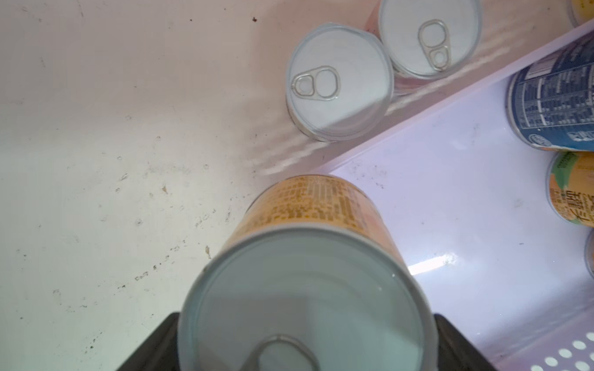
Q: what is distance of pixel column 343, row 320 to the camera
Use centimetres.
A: 9.4 centimetres
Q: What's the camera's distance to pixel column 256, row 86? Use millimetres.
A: 253 millimetres
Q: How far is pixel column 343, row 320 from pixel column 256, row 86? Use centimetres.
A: 20.5 centimetres
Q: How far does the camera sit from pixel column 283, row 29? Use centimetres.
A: 24.8 centimetres
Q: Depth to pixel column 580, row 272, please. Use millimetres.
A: 281 millimetres
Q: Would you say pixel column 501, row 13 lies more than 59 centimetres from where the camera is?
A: no
